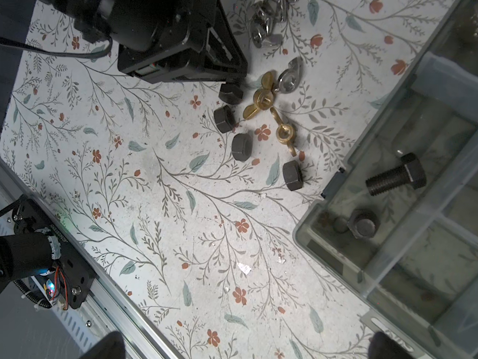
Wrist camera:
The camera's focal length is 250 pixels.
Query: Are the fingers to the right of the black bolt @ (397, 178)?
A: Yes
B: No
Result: B
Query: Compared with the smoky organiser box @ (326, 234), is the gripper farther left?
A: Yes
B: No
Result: A
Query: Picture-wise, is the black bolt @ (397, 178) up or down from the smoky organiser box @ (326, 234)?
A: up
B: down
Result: A
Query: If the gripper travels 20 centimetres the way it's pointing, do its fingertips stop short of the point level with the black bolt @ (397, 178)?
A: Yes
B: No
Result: B
